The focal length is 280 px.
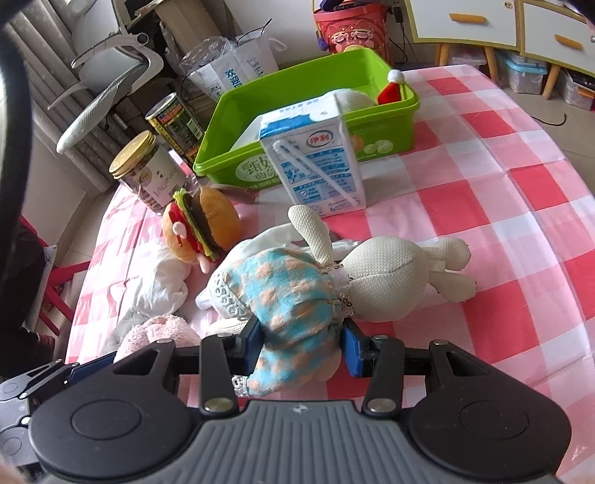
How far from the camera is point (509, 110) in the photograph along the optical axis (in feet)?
0.822

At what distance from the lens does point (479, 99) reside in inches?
10.91

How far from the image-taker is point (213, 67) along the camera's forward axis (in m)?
0.848

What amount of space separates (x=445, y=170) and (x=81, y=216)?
187.2cm

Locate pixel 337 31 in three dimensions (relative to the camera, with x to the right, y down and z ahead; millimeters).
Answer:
(133, -806, 733)

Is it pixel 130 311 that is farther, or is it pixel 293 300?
pixel 130 311

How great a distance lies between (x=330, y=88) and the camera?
0.378 m

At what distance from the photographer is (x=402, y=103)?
217 millimetres

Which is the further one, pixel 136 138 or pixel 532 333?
pixel 136 138

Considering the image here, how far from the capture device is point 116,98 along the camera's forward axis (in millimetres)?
745

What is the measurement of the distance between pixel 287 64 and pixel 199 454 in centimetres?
147.0

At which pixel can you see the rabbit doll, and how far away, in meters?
(298, 298), 0.120 meters

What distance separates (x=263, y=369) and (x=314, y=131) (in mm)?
157

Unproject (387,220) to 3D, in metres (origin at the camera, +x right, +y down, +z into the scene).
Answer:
(0.078, -0.034, 0.237)

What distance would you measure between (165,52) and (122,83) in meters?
0.272

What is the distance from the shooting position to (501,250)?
0.602 ft

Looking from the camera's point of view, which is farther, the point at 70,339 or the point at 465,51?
the point at 465,51

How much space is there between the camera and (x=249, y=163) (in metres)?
0.279
